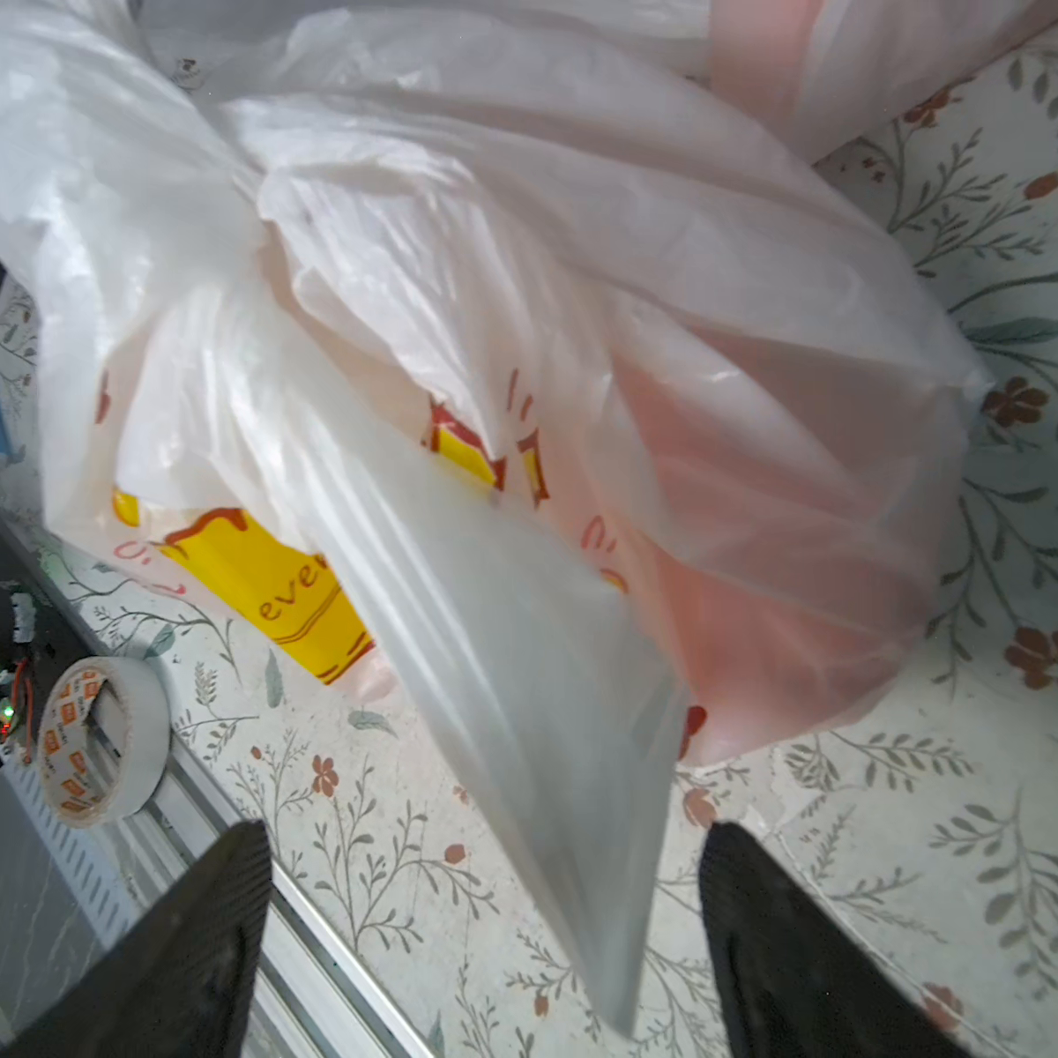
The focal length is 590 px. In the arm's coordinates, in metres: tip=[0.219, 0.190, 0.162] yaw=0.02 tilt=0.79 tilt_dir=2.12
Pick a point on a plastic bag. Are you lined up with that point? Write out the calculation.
Plastic bag: pixel (466, 317)
Going straight down, the gripper lands at: (674, 737)
Error right in the image: about 0.007 m, ignoring height (the point only appears left of the landing spot because of the viewpoint)
Error up in the image: about 0.077 m
Image right, in the arm's axes = (cos(yaw), sin(yaw)) = (cos(0.02), sin(0.02)) = (1.000, 0.020)
Image up, in the arm's axes = (-sin(yaw), cos(yaw)) = (-0.020, 1.000)
Move = error right * image right + error up * image up = 0.007 * (1.000, 0.020) + 0.077 * (-0.020, 1.000) = (0.005, 0.077) m
New position = tip + move = (0.219, 0.190) + (0.005, 0.077) = (0.224, 0.267) m
Distance to move = sqrt(0.005^2 + 0.077^2) = 0.077 m
Lined up (within 0.02 m)? 0.077 >= 0.02, so no
